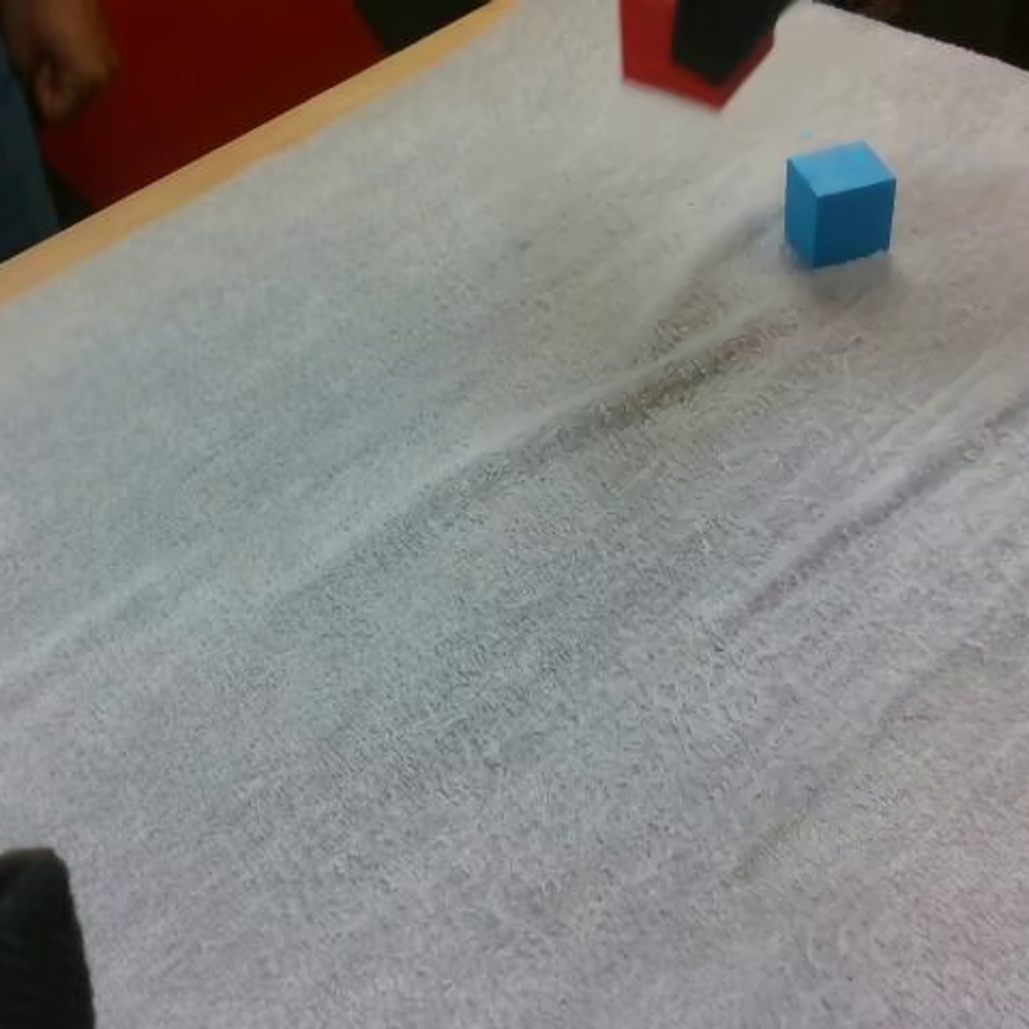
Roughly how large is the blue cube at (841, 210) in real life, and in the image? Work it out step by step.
Physical span ≈ 5.5 cm
Edge pixels: (829, 148), (851, 259)
Span in pixels = sqrt((851 - 829)^2 + (259 - 148)^2) = 113 px
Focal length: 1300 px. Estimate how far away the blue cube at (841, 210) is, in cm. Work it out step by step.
Depth = focal length * physical span / span in pixels = 1300 * 5.5 / 113 = 63.3 cm
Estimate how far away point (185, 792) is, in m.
0.479
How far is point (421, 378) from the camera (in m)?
0.626
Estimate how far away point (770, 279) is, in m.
0.641
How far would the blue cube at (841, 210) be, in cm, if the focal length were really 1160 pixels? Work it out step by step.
Depth = focal length * physical span / span in pixels = 1160 * 5.5 / 113 = 56.5 cm
